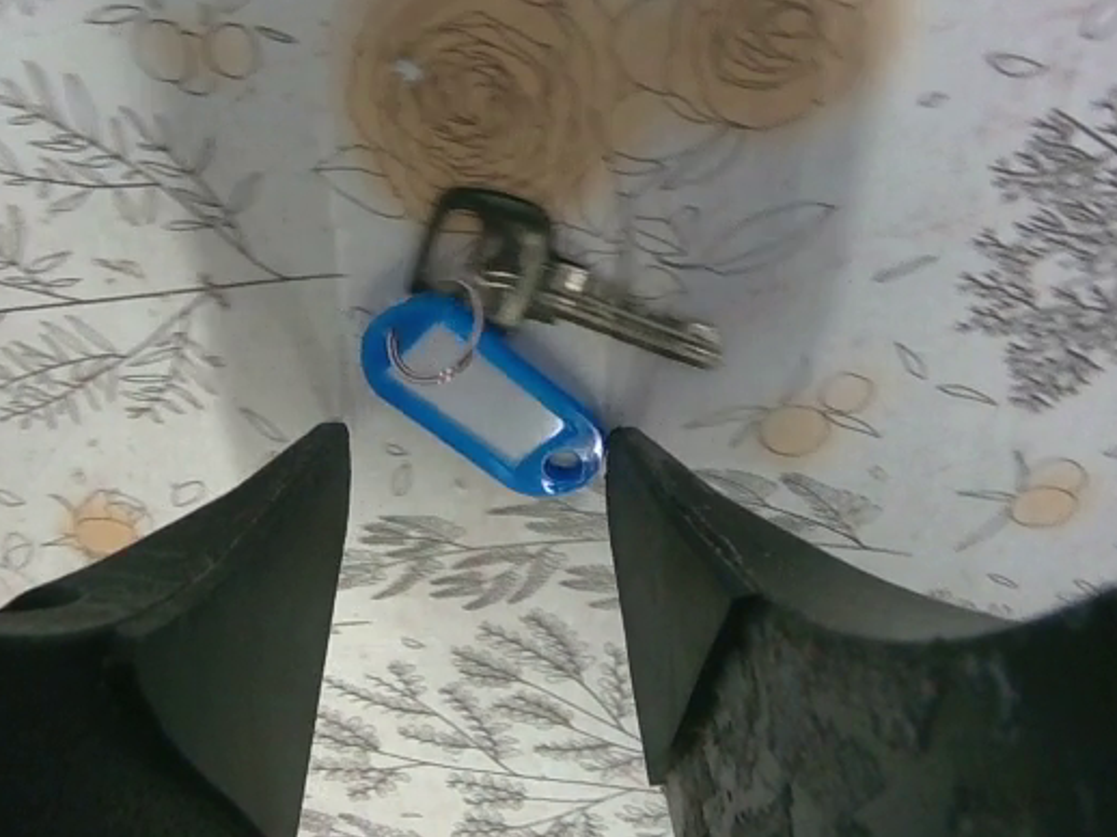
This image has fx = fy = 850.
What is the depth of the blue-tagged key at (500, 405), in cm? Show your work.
Actual size ~ 4.8 cm
Edges: (376, 318), (595, 472)
Size in pixels = sqrt((595 - 376)**2 + (472 - 318)**2) = 268 px
Depth = focal length * actual size / size in pixels = 850 * 4.8 / 268 = 15.2 cm
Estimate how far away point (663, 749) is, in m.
0.103
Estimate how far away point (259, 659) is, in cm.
9.1
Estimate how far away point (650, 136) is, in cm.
12.5
